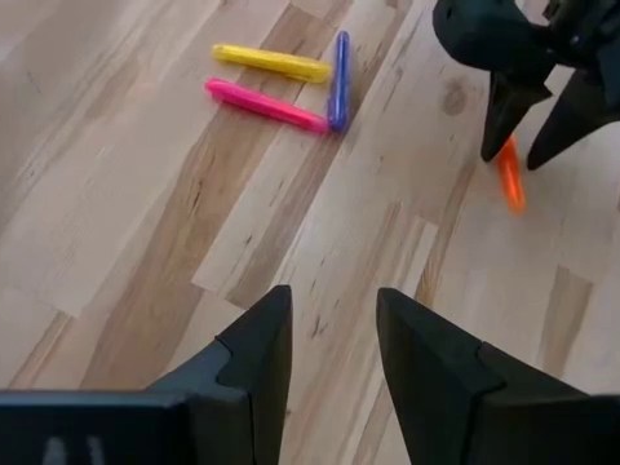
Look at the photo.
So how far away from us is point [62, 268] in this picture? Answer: 23.9 cm
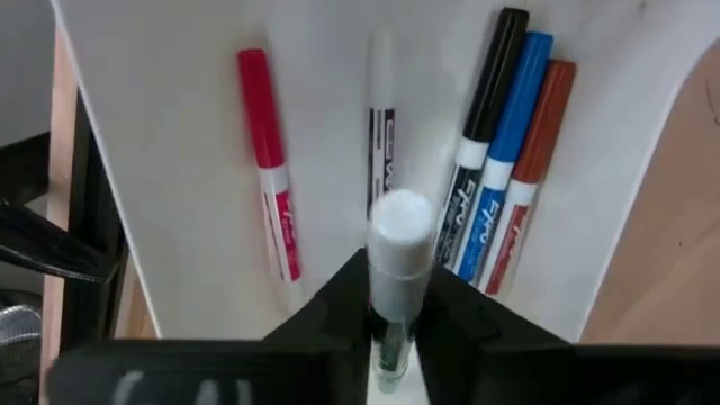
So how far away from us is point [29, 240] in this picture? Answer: 15.9 cm
